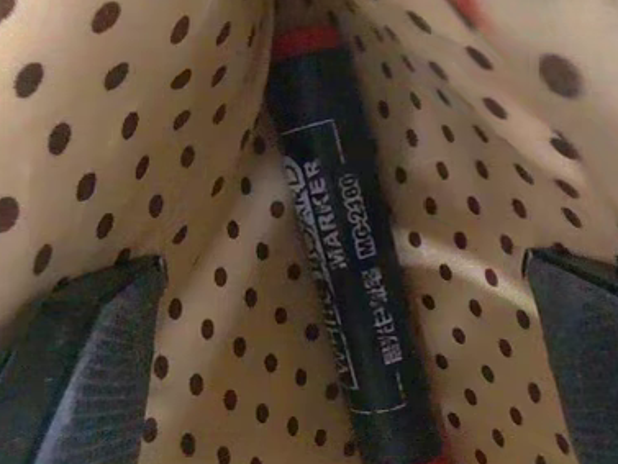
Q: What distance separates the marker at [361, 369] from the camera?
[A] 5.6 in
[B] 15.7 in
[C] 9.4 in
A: A
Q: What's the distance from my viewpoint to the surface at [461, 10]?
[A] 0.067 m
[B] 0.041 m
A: A
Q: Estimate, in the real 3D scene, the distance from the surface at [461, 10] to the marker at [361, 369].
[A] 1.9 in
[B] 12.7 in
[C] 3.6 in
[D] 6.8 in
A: C
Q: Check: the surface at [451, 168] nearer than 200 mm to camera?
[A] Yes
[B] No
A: A
